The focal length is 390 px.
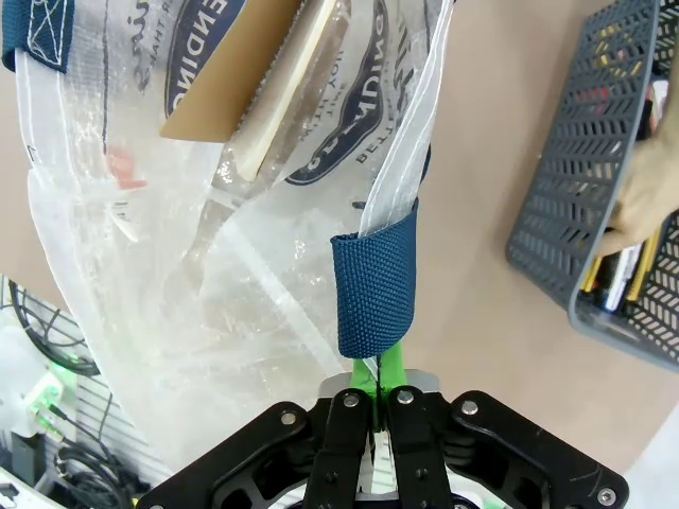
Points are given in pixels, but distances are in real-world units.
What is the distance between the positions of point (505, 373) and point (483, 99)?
264mm

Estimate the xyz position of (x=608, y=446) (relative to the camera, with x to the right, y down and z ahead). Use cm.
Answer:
(34.9, 24.6, 38.4)

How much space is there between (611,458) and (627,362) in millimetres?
155

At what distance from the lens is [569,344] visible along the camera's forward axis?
1.155 ft

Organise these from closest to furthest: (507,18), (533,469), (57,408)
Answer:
(533,469), (507,18), (57,408)

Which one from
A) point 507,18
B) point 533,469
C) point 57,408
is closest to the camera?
point 533,469

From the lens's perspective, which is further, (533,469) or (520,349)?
(520,349)

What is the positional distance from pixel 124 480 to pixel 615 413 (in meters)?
0.844

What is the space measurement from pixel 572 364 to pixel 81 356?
0.656 metres

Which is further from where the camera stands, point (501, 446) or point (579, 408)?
point (579, 408)

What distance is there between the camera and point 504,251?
1.085 ft

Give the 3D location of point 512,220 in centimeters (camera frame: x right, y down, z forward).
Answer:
(15.3, -3.7, 32.7)

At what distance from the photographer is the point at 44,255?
12.07 inches

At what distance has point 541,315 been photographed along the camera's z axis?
34.4 cm

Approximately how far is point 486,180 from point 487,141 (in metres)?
0.036

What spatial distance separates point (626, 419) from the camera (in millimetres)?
379

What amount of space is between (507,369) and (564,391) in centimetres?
9.0

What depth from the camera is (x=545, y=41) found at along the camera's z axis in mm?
304

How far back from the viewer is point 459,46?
0.991ft

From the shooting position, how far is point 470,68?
30.6 centimetres

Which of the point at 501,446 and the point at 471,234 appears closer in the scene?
the point at 501,446

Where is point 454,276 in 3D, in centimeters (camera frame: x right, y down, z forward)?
(9.7, 1.3, 33.2)

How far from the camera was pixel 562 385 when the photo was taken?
36.0cm
